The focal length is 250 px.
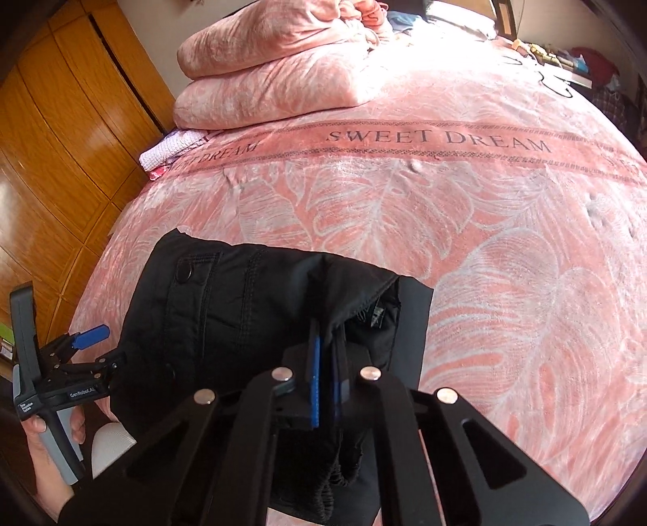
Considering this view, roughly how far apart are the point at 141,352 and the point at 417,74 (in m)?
0.85

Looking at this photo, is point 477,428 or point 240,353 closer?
point 477,428

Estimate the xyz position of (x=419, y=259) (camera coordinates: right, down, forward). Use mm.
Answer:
(97, -6, 241)

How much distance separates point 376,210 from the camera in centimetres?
29.2

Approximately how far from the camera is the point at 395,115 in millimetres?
414

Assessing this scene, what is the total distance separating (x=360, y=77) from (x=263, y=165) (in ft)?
1.00

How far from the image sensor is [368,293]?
14.5 centimetres

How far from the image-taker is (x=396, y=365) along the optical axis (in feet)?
0.49

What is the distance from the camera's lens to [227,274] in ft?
0.58

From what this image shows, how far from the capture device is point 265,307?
16.1cm

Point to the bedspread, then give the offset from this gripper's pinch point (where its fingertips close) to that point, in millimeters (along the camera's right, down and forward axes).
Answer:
(504, 259), offset (185, -43, 79)

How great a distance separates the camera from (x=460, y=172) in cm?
28.5

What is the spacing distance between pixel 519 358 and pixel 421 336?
103 millimetres

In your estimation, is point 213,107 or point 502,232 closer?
point 502,232

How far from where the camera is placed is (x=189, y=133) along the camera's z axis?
636 millimetres

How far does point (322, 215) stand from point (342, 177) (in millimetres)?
74

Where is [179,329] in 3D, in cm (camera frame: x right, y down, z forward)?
(-11.5, 5.0, 16.8)

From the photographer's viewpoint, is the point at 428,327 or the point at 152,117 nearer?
the point at 428,327

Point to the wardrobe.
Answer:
(60, 134)
